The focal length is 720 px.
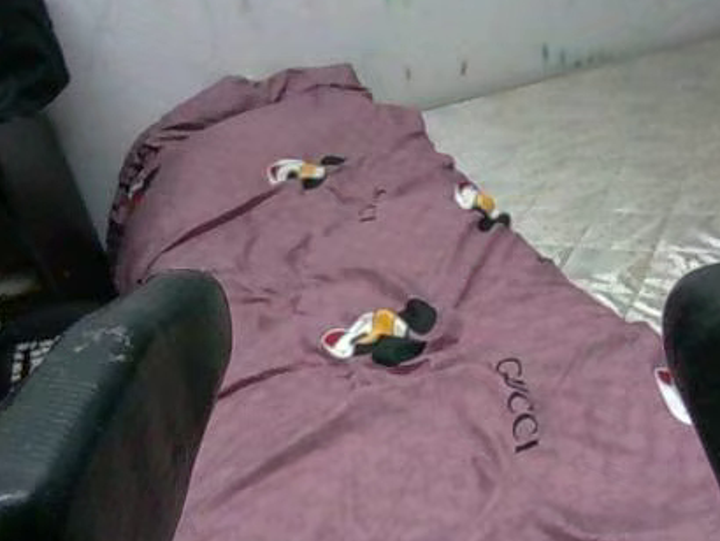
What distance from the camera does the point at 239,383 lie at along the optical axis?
713 mm

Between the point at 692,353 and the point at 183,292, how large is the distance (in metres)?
0.066

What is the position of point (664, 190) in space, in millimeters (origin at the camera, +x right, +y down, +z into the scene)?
(409, -108, 935)

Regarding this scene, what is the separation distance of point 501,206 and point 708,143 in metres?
0.349

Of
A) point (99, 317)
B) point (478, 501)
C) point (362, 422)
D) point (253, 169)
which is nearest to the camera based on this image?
point (99, 317)

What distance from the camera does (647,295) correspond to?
742 mm

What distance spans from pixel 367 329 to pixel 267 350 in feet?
0.352

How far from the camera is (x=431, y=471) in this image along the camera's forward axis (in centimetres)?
55.7

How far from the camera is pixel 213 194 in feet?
3.522

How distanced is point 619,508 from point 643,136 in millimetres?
776

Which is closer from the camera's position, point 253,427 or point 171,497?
point 171,497

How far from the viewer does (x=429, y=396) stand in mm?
627

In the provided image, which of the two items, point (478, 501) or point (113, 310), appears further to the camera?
point (478, 501)

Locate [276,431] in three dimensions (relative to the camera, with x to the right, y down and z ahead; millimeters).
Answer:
(-73, 141, 637)

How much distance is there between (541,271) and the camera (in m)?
0.777

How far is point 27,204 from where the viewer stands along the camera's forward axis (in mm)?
1013

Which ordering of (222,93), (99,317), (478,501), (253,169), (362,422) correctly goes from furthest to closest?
1. (222,93)
2. (253,169)
3. (362,422)
4. (478,501)
5. (99,317)

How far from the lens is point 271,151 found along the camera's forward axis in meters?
1.160

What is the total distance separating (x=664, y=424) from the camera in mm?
550

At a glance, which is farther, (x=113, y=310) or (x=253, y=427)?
(x=253, y=427)

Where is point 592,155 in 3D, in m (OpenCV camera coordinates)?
(0.361, -0.179, 1.087)

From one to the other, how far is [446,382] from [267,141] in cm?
66.9

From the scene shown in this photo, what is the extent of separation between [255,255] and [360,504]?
0.458 m
